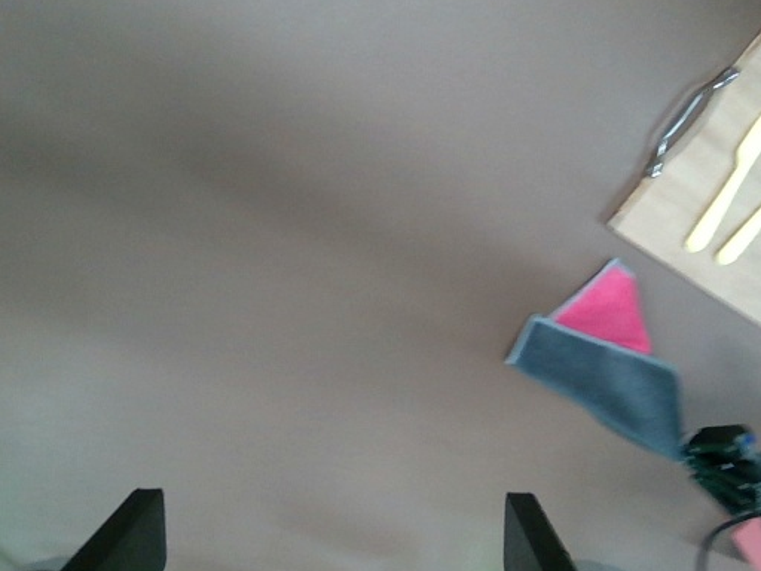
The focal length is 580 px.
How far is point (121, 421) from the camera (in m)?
0.60
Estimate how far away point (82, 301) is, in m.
0.53
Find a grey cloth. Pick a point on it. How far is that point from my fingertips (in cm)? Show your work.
Where the fingertips would meet: at (337, 502), depth ~ 16.4 cm
Grey cloth: at (627, 388), depth ~ 67.5 cm
Ahead = object depth - fingertip depth = 67.5 - 16.4 = 51.1 cm
Right of the fingertips ~ 31.0 cm
Down from the fingertips ~ 6.0 cm
Total distance = sqrt(ahead**2 + right**2 + down**2) = sqrt(51.1**2 + 31.0**2 + 6.0**2) = 60.1 cm
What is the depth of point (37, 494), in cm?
63.0
